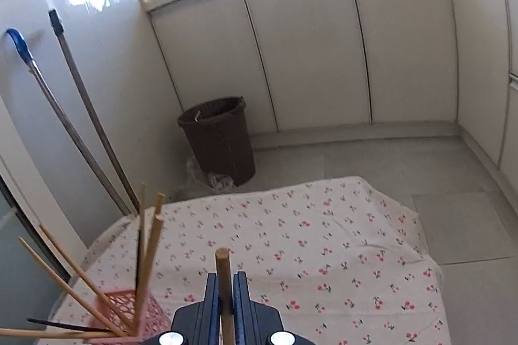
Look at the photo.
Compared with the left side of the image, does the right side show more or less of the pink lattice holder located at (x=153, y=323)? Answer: Less.
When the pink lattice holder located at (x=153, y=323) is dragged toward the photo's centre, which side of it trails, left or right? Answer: Left.
